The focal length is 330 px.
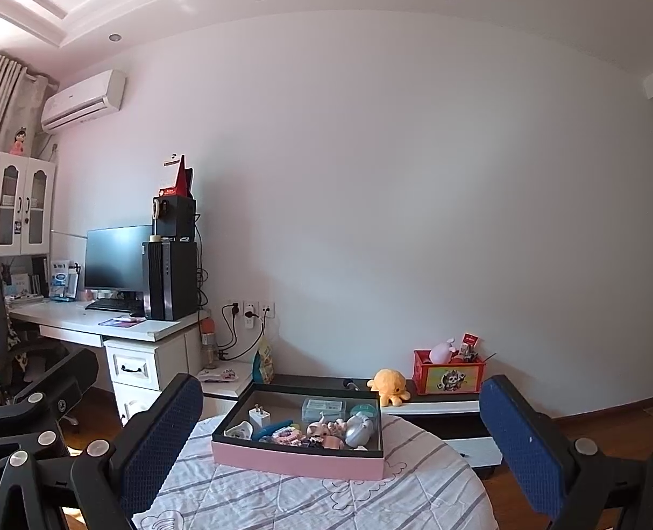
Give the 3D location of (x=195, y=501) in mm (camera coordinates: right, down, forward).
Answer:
(-189, 328, 352)

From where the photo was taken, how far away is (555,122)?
153.2 cm

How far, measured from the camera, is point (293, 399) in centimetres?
67.5

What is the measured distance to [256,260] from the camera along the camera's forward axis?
1.681 metres

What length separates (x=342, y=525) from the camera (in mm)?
330

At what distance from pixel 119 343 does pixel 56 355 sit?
2.154ft

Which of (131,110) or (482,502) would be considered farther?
(131,110)

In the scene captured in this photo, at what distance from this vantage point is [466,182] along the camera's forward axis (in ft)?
5.215

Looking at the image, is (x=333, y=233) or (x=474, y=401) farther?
(x=333, y=233)

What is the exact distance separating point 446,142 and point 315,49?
3.072 ft

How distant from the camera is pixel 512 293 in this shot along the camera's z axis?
1.568m

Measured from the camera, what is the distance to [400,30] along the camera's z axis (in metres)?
1.609

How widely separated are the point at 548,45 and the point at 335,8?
4.778 feet

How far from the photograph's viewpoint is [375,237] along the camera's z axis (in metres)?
1.630

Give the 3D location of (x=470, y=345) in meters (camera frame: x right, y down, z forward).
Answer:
(0.741, 0.412, 1.562)

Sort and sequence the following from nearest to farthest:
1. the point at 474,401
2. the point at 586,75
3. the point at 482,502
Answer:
the point at 482,502 → the point at 474,401 → the point at 586,75

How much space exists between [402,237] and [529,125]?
105.8 centimetres
